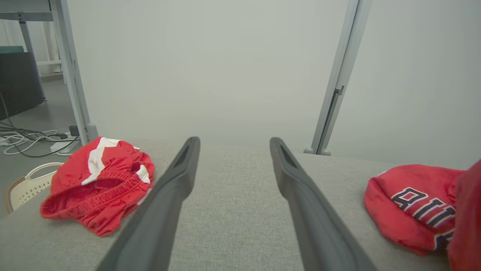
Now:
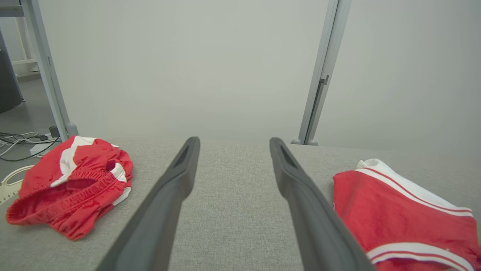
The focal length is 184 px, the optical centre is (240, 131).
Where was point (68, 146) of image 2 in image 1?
[94, 147]
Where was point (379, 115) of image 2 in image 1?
[394, 127]
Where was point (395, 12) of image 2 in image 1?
[412, 25]
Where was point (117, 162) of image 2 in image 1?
[141, 164]
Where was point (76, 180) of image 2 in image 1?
[104, 179]
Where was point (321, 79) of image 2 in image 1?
[336, 90]
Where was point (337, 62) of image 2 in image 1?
[352, 73]
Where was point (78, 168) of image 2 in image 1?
[106, 169]
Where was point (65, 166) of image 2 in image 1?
[93, 166]
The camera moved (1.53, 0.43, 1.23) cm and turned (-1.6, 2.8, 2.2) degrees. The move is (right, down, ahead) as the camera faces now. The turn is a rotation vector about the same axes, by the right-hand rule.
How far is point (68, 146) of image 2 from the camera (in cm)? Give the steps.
In image 1: (94, 147)
Lens distortion: too large to triangulate
Depth by eye: about 31.2 cm
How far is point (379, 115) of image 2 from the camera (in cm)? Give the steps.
In image 1: (394, 127)
Lens distortion: too large to triangulate
Depth by eye: about 69.9 cm
